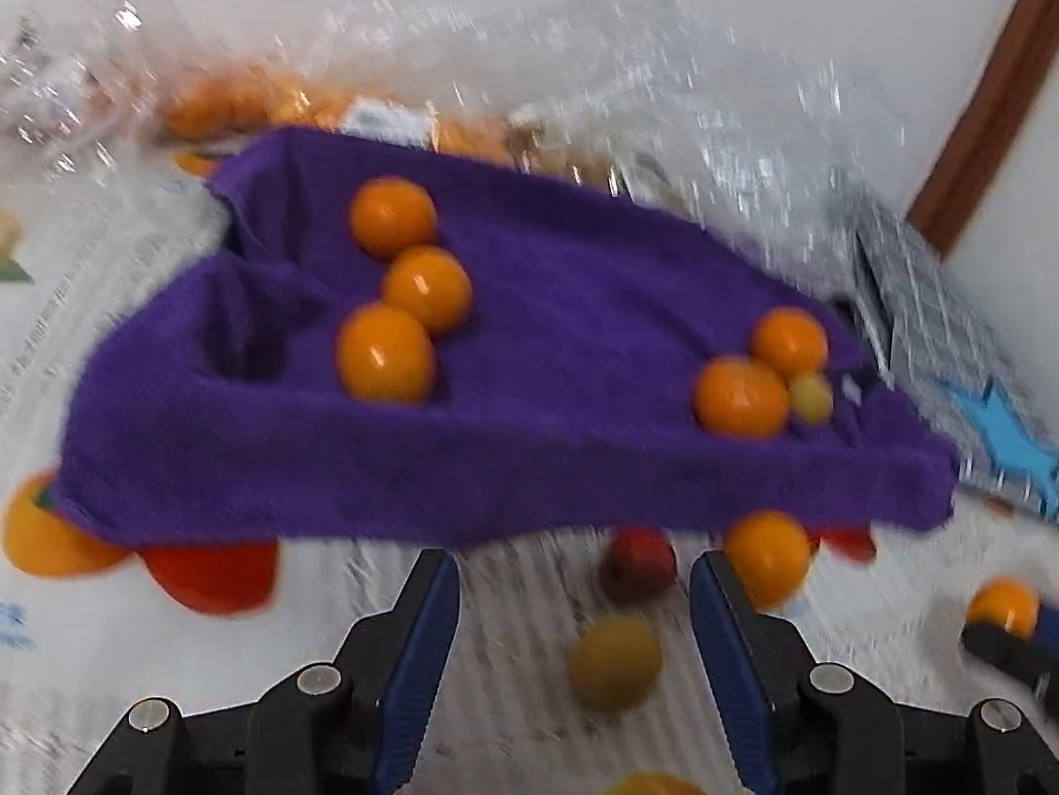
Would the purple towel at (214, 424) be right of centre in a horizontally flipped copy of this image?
yes

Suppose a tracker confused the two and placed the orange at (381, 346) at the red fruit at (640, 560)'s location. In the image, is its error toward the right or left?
right

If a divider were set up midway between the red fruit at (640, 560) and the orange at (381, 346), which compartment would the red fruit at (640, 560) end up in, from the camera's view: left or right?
right

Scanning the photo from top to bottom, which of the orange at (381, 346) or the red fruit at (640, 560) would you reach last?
the red fruit

